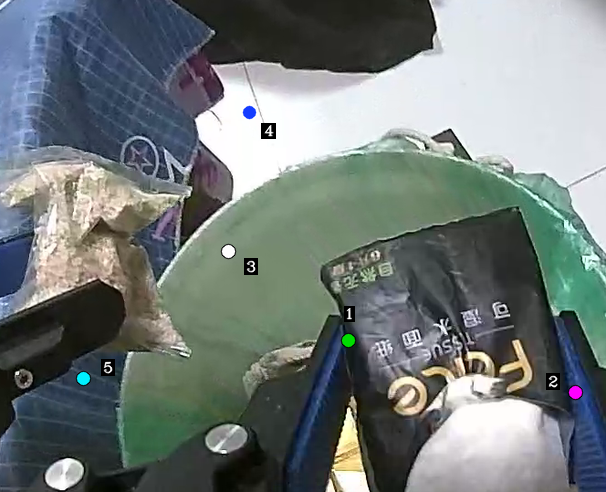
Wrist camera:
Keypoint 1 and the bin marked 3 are 202 mm apart.
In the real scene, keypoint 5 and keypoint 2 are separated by 288 mm, point to point.
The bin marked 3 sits 303 mm from the camera.
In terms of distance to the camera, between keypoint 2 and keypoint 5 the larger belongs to keypoint 5.
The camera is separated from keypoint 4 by 1007 mm.
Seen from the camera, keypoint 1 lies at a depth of 107 mm.
